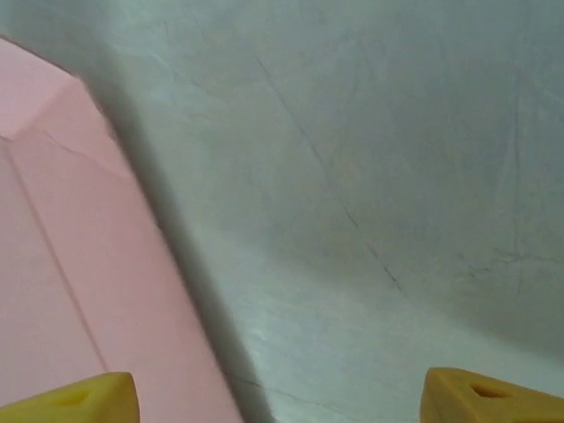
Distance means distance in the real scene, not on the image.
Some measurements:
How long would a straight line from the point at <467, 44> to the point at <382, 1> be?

20 millimetres

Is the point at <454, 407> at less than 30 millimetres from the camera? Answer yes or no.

no

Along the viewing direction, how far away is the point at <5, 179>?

144 millimetres

